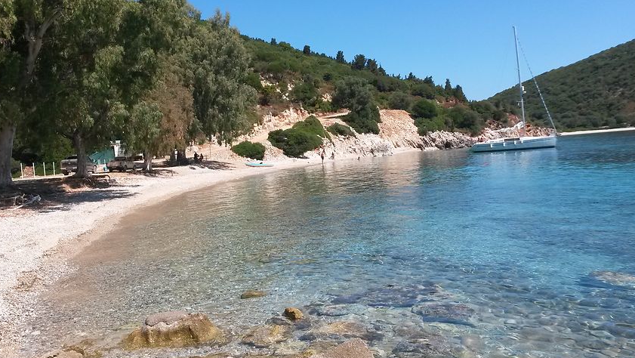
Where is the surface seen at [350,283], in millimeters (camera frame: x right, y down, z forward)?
(703, 2223, 10717)

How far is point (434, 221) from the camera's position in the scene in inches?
726

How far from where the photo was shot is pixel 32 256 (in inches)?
540

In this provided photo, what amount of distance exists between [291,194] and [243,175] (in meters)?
18.2

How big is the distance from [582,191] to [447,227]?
1165 centimetres

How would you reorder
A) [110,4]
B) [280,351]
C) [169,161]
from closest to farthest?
[280,351], [110,4], [169,161]

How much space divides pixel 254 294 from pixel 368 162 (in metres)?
56.1

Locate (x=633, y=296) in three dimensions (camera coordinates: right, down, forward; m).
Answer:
(5.70, 2.12, 9.22)

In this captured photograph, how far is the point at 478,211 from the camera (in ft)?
67.2

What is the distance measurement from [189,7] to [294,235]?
24129 mm

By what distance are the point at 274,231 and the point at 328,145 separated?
196 feet

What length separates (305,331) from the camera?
805 centimetres

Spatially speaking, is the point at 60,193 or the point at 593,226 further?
the point at 60,193

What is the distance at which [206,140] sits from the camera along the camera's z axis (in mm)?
57991

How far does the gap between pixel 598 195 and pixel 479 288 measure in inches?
629

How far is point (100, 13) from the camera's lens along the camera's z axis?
68.8 ft

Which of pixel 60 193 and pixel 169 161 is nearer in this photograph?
pixel 60 193

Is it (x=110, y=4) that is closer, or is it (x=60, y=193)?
(x=110, y=4)

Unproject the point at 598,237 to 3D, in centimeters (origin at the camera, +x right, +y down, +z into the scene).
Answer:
(790, 165, 1439)

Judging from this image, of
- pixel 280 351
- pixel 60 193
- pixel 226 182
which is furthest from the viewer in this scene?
pixel 226 182

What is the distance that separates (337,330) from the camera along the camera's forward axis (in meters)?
8.01

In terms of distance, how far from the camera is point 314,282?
10.9 meters

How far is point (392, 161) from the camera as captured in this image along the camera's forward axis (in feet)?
215
